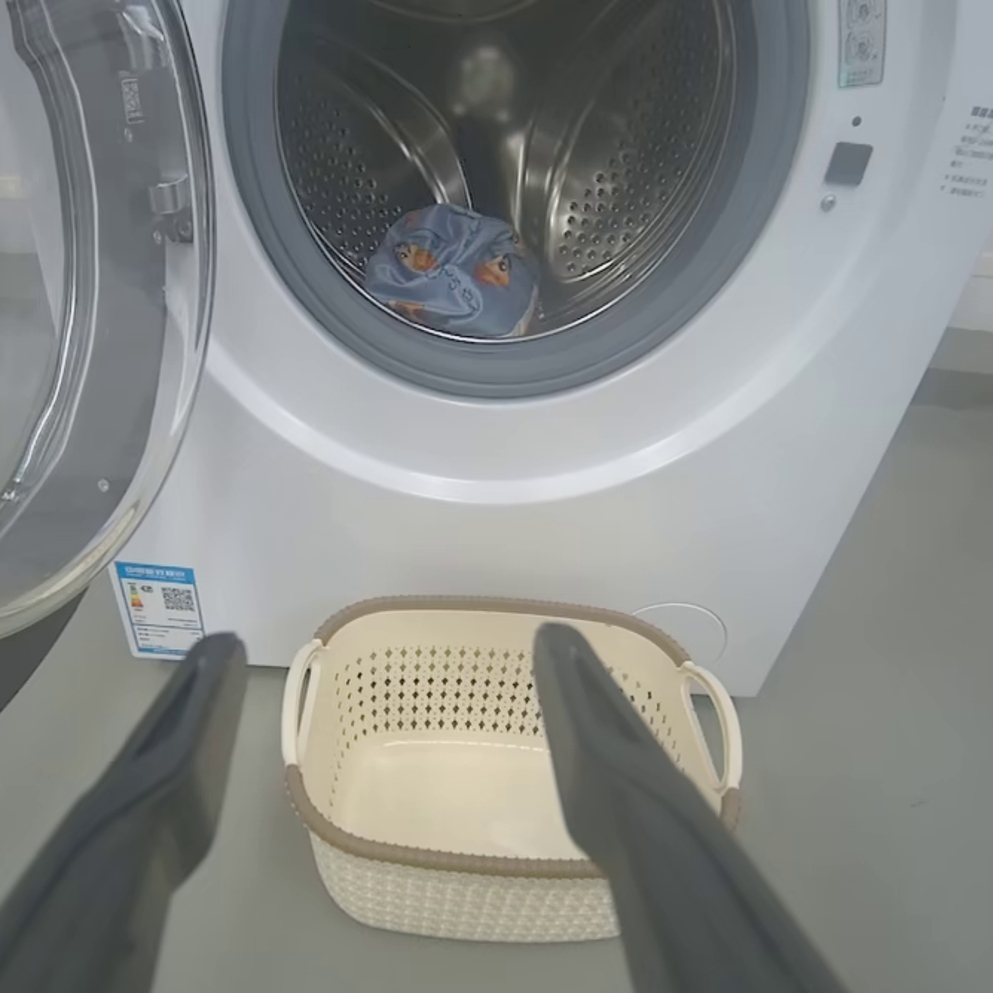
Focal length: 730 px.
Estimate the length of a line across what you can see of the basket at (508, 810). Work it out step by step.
True size ≈ 23.5 cm
Edge pixels: (504, 939), (517, 600)
Size in the image = √((517 − 504)² + (939 − 600)²) = 339 px
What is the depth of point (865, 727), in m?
0.652
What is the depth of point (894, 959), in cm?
48.4
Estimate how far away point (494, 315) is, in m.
0.564
